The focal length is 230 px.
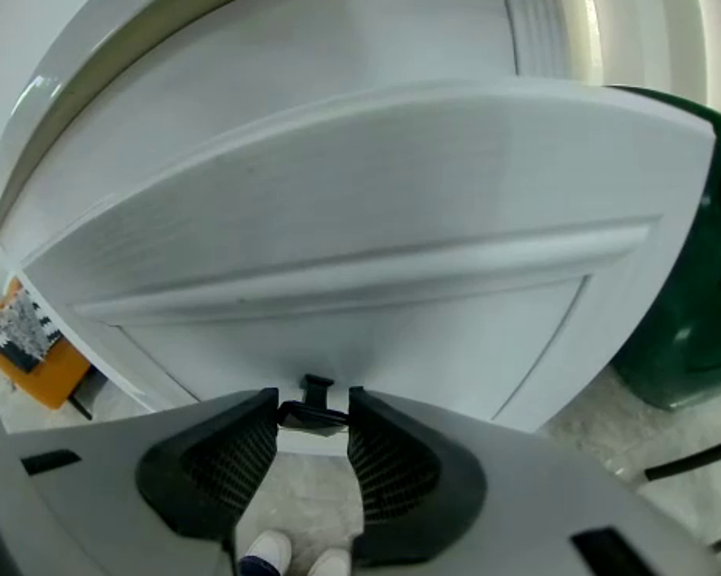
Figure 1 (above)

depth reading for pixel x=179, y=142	0.128 m
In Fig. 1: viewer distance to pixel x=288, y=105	0.123 m
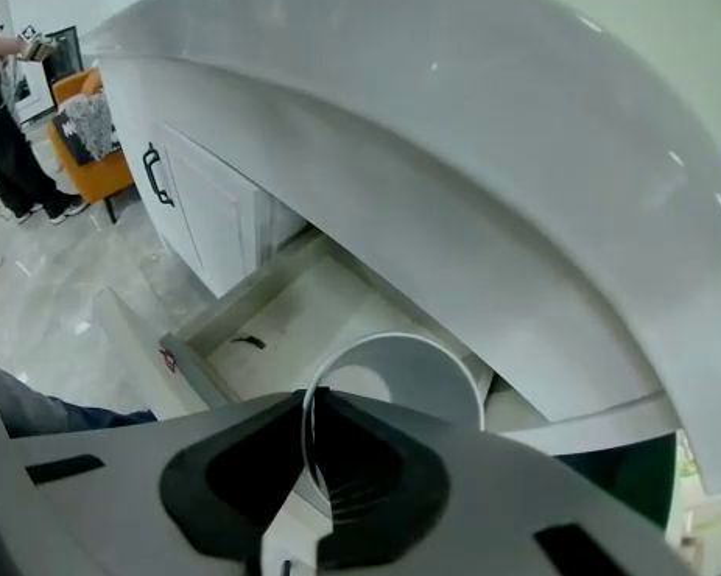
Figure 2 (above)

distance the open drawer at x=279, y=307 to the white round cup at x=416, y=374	0.181 m
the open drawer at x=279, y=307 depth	0.258 m
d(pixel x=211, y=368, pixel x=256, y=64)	0.241 m
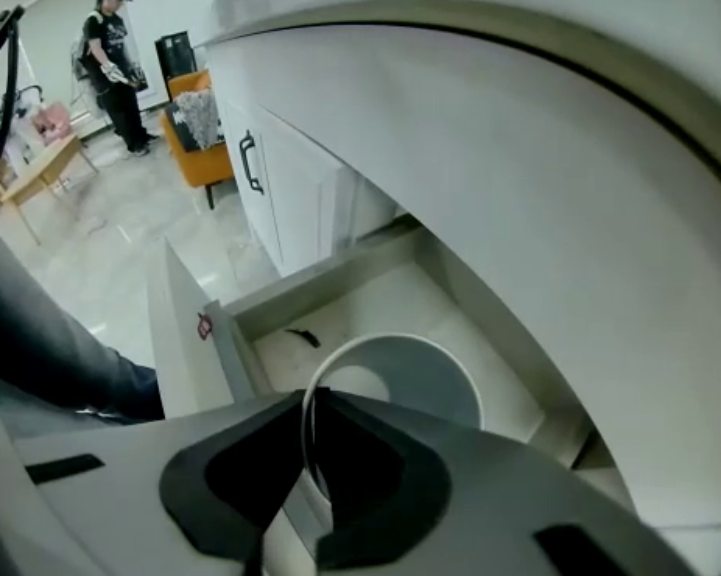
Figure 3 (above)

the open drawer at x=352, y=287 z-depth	0.246 m
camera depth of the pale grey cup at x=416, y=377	0.127 m
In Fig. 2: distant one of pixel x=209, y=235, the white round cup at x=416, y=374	pixel x=209, y=235
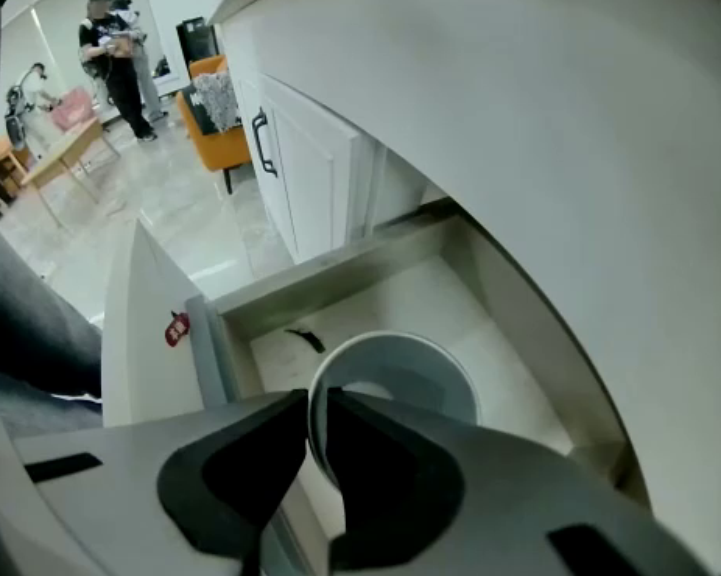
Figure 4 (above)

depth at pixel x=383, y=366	0.129 m
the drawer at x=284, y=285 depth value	0.152 m
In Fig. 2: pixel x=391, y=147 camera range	0.094 m
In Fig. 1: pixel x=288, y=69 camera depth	0.107 m
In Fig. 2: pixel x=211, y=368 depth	0.186 m
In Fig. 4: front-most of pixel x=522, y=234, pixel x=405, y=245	pixel x=522, y=234
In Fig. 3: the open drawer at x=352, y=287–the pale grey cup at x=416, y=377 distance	0.134 m
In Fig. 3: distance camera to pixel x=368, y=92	0.107 m
